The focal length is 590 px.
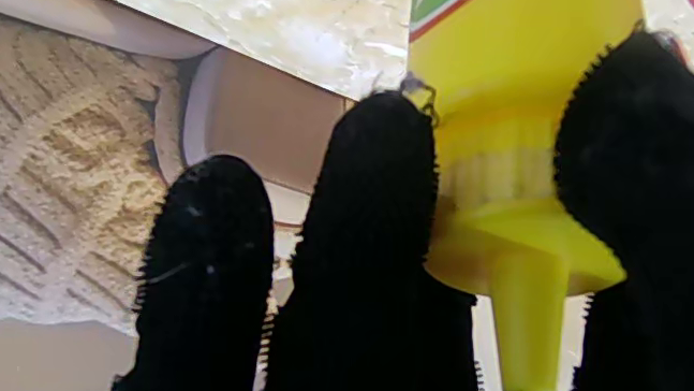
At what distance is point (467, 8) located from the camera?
0.378 feet

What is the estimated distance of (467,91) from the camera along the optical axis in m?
0.11

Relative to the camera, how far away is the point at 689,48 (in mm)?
322

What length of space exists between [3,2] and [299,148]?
0.555 ft

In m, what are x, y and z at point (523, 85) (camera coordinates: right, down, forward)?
(0.031, -0.019, 0.101)

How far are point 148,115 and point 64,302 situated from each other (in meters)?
0.12

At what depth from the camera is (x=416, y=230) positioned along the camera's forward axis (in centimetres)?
9.2

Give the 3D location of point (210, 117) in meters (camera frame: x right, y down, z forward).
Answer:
(-0.078, -0.045, 0.362)

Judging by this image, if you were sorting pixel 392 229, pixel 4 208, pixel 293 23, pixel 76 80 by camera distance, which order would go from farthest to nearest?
pixel 293 23
pixel 76 80
pixel 4 208
pixel 392 229

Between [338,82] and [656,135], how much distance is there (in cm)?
35.4

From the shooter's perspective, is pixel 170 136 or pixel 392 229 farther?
pixel 170 136

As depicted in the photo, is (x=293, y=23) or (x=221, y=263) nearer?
(x=221, y=263)

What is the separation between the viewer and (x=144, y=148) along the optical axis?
13.01 inches

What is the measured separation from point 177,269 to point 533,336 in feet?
0.20

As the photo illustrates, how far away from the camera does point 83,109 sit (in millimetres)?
325

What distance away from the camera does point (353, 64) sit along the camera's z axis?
15.43 inches

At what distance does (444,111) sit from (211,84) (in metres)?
0.29

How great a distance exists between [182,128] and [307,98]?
0.09m

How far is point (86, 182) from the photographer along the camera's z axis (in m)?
0.30

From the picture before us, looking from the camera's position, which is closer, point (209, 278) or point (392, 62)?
point (209, 278)

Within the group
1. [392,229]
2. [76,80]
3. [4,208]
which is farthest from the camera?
[76,80]

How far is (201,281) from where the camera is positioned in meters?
0.09

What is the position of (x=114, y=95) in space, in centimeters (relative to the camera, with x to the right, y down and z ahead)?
(-12.3, -5.3, 34.0)
